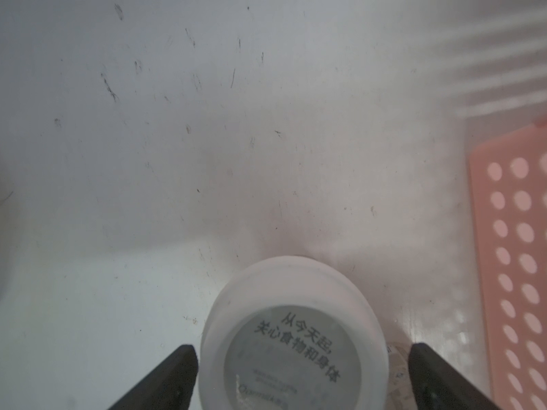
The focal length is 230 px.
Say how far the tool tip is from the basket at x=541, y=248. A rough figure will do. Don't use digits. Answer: Twelve centimetres.
